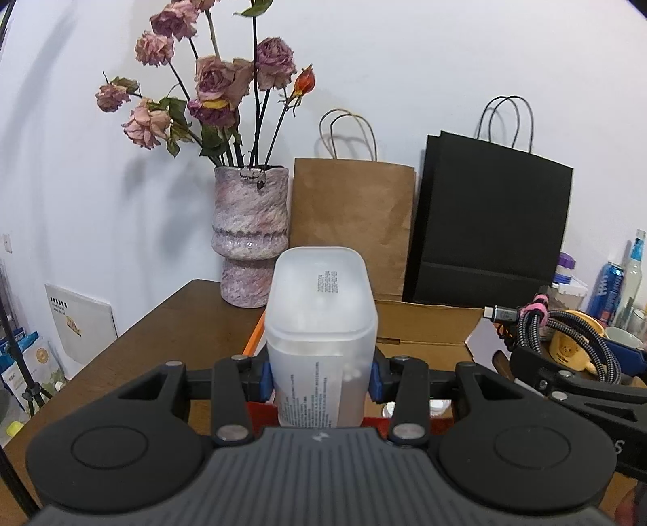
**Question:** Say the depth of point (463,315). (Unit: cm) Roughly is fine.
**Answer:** Roughly 43 centimeters

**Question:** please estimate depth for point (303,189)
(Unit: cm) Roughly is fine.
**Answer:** Roughly 50 centimeters

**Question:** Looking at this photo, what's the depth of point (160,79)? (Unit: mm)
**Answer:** Roughly 500 millimeters

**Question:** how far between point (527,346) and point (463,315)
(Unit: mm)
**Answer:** Roughly 304 millimeters

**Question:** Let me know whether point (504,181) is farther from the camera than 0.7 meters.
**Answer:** No

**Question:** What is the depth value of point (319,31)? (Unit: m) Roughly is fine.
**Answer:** Roughly 0.43 meters

